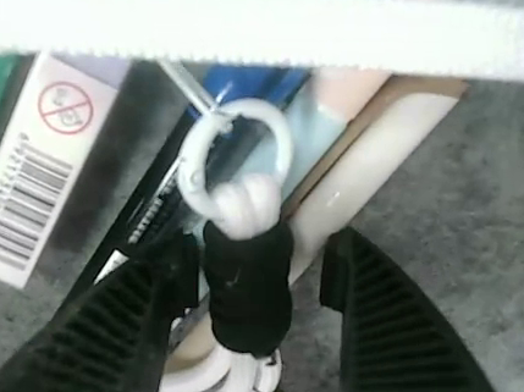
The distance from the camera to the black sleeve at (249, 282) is 10.7 cm.
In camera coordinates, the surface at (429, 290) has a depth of 13.0 cm.
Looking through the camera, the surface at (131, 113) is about 11.2 cm away.
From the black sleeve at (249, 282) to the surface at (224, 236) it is 1.0 cm.
